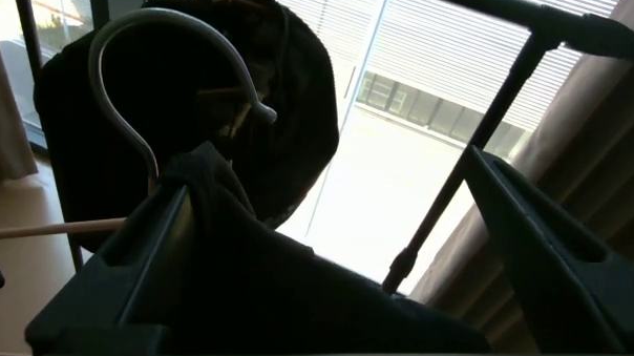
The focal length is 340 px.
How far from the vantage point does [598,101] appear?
24.24 inches

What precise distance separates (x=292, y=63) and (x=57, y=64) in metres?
0.356

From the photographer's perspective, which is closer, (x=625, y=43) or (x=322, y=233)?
(x=625, y=43)

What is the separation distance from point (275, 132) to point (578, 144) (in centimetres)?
60.8

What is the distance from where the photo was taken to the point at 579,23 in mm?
370

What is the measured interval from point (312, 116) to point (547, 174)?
523 millimetres

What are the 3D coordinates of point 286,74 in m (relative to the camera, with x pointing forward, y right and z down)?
(0.625, -0.056, -0.193)

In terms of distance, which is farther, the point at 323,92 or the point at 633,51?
the point at 323,92

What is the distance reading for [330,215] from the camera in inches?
58.82

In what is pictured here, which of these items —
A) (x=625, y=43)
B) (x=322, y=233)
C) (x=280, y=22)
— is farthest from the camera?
(x=322, y=233)

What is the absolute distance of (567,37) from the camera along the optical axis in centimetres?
38.4

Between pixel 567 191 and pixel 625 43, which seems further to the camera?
pixel 567 191

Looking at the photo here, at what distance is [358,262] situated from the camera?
1557 mm

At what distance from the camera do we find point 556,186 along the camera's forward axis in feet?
2.400

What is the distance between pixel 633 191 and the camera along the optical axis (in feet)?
2.258

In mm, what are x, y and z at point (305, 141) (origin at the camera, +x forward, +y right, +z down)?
(698, -21, -76)

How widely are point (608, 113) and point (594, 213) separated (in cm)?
23.0

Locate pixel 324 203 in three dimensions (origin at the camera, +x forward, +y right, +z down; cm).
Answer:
(146.3, 3.7, 10.9)

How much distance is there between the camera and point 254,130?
0.619 m

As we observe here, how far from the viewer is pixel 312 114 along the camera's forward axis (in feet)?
2.212

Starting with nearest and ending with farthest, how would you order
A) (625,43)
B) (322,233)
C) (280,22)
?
(625,43), (280,22), (322,233)

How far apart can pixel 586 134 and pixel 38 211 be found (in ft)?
6.046

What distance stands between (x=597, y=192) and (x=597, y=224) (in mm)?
93
